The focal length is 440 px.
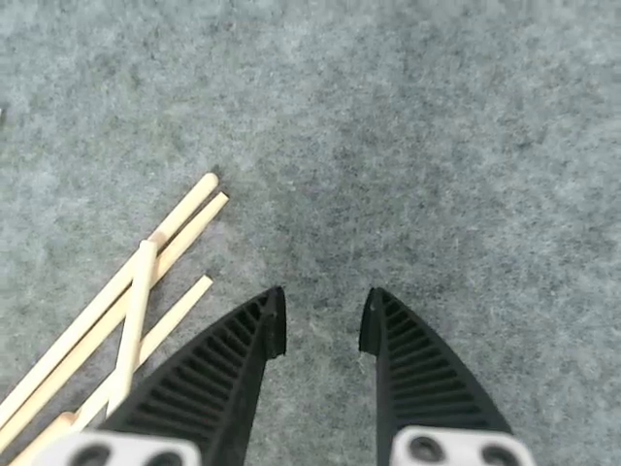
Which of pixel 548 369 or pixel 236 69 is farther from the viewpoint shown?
pixel 236 69

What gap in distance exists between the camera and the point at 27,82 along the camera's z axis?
0.173 m

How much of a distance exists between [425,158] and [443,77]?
29 mm

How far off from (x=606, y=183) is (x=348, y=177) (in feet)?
0.271

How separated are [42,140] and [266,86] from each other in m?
0.089

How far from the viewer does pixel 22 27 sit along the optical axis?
0.576 ft

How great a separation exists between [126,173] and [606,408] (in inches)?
6.98

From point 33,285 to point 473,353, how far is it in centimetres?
15.6

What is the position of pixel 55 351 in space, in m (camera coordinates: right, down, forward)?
(-0.087, 0.044, 0.155)

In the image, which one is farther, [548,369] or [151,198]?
[151,198]

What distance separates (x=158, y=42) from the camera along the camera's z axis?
0.548 ft

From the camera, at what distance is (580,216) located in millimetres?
142

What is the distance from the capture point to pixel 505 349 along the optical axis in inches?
5.52

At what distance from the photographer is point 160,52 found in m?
0.166

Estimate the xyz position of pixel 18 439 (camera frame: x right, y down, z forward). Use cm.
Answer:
(-10.3, 7.6, 15.7)

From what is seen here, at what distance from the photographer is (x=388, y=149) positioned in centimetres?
15.2

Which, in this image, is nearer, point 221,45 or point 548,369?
point 548,369

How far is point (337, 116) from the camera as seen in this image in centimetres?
15.5

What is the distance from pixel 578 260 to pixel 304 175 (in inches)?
3.66

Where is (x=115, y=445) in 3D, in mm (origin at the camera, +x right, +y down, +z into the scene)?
(-31, 36, 72)

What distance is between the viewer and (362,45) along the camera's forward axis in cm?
15.7
